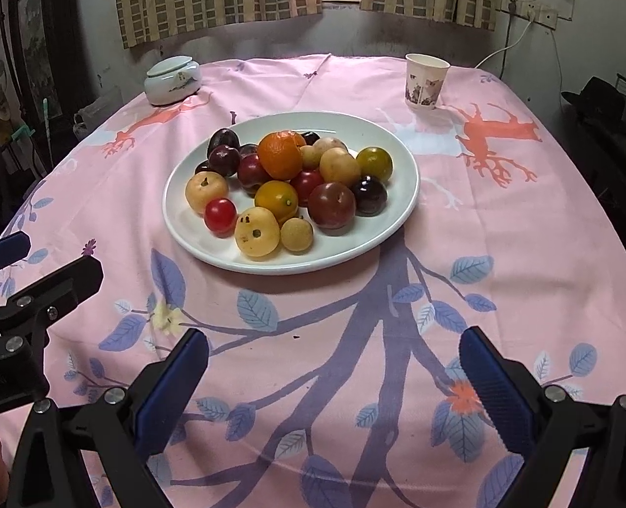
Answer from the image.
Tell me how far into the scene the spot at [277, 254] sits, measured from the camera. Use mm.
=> 251 mm.
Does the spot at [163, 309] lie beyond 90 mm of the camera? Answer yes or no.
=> Yes.
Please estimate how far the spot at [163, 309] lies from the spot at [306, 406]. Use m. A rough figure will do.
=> 0.13 m.
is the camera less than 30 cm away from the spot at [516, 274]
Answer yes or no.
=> Yes.
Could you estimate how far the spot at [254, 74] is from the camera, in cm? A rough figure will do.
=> 59 cm.
